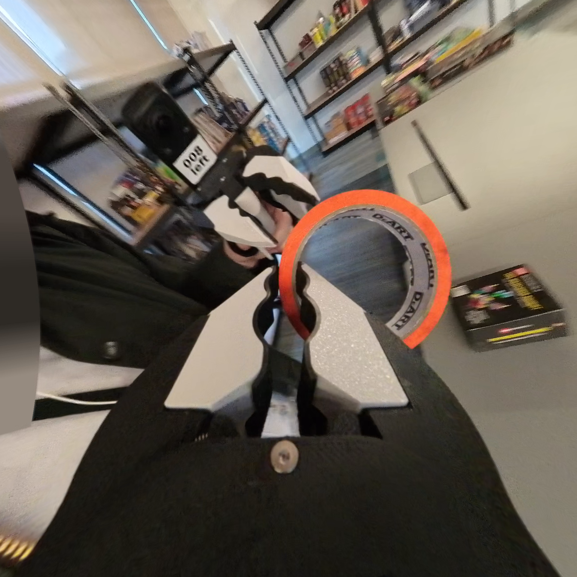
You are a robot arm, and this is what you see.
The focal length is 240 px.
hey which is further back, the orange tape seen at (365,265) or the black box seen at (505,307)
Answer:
orange tape
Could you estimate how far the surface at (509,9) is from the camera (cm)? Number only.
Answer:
298.1
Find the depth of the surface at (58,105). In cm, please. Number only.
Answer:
108.2
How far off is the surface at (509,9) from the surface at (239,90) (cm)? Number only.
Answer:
357.2
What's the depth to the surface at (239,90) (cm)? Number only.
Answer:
371.9
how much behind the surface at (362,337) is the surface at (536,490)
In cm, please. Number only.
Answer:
24.7
